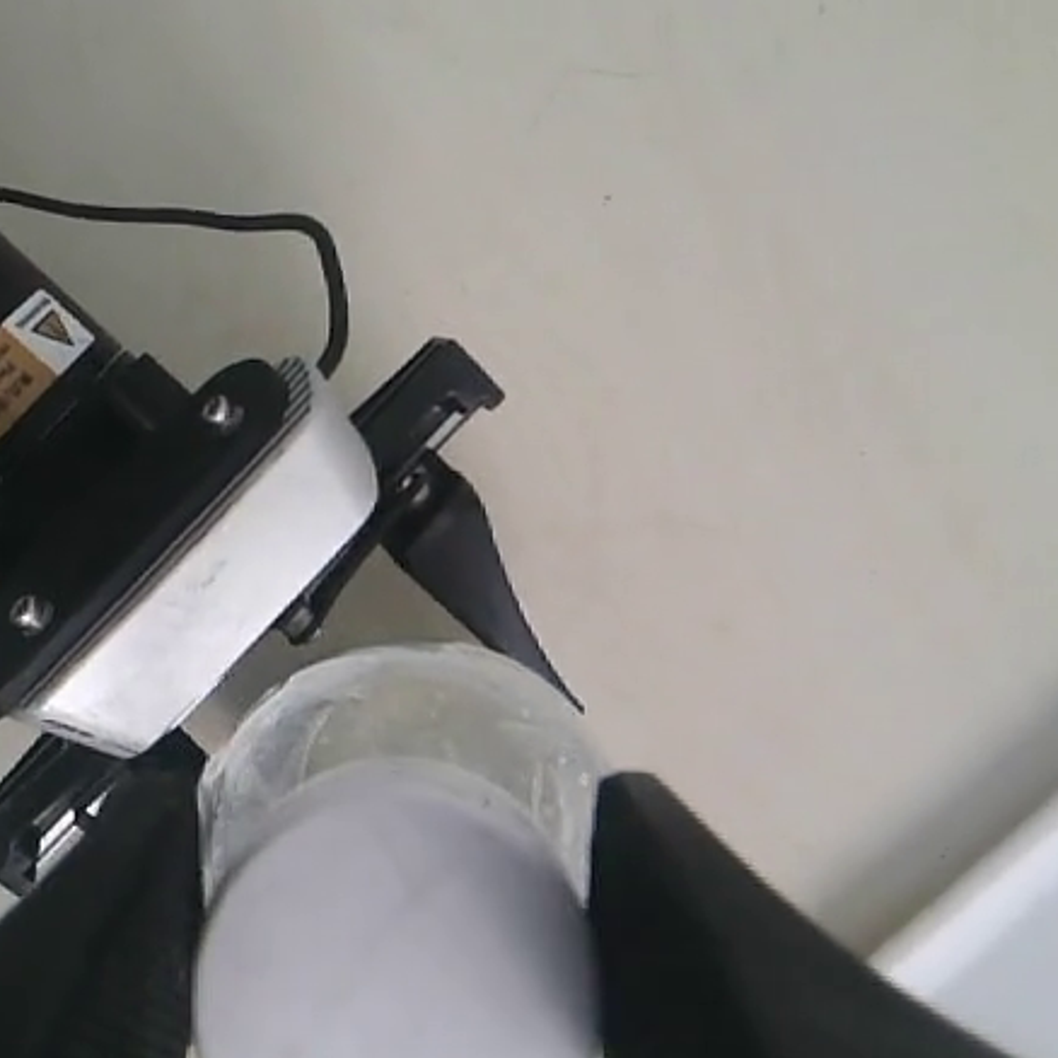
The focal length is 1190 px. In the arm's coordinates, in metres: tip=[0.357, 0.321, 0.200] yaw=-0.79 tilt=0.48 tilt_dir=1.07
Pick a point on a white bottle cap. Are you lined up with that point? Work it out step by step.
White bottle cap: pixel (397, 984)
Spot straight below the gripper: (400, 867)
Offset right in the picture: about 0.003 m
Offset up in the picture: about -0.004 m
Picture right, in the arm's axes = (cos(yaw), sin(yaw)) = (cos(-0.79), sin(-0.79)) = (0.704, -0.710)
Picture up, in the arm's axes = (-sin(yaw), cos(yaw)) = (0.710, 0.704)
Move = offset right * picture right + offset up * picture up = 0.003 * (0.704, -0.710) + (-0.004) * (0.710, 0.704) = (-0.001, -0.005) m
Target = tip + move = (0.357, 0.321) + (-0.001, -0.005) = (0.356, 0.316) m
Length of the move = sqrt((-0.001)^2 + (-0.005)^2) = 0.005 m
Lined up (within 0.02 m)? 0.005 < 0.02, so yes
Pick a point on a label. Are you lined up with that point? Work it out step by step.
Label: pixel (42, 339)
Spot straight below the gripper: (400, 867)
Offset right in the picture: about -0.090 m
Offset up in the picture: about 0.087 m
Picture right, in the arm's axes = (cos(yaw), sin(yaw)) = (cos(-0.79), sin(-0.79)) = (0.704, -0.710)
Picture up, in the arm's axes = (-sin(yaw), cos(yaw)) = (0.710, 0.704)
Move = offset right * picture right + offset up * picture up = -0.090 * (0.704, -0.710) + 0.087 * (0.710, 0.704) = (-0.002, 0.125) m
Target = tip + move = (0.357, 0.321) + (-0.002, 0.125) = (0.355, 0.446) m
Length of the move = sqrt((-0.002)^2 + 0.125^2) = 0.125 m
Lined up (within 0.02 m)? 0.125 >= 0.02, so no
